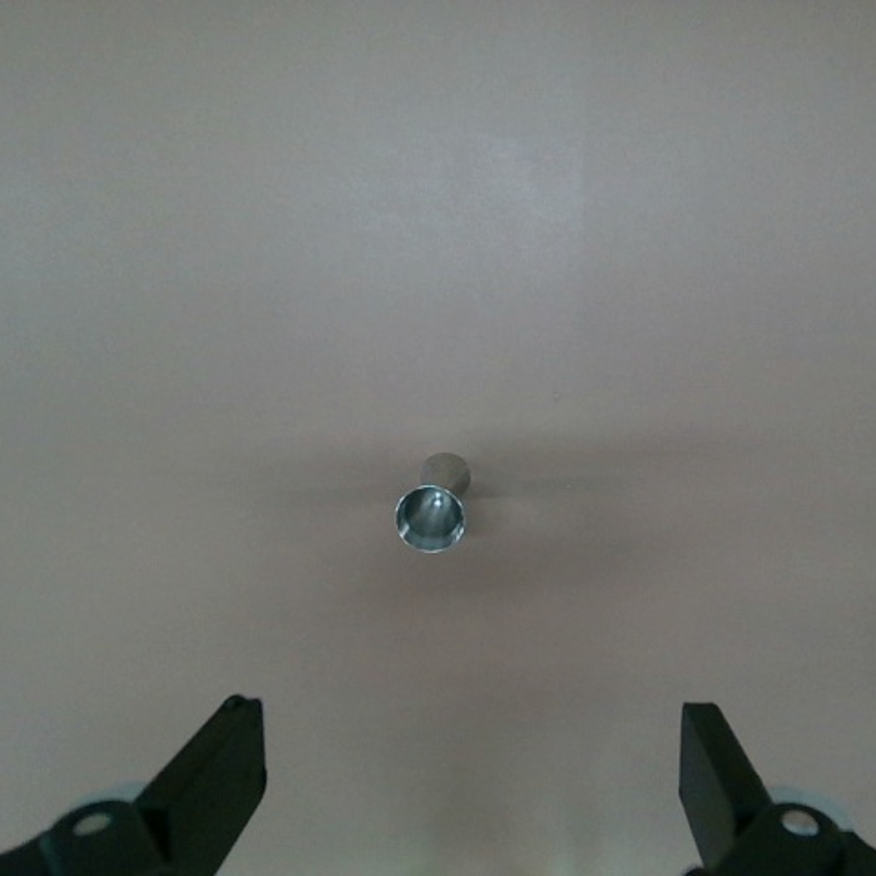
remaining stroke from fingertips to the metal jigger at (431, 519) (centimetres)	33.6
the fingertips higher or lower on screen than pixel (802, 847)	higher
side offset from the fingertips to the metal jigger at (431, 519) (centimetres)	5.4 to the left
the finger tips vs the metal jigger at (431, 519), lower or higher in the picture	lower
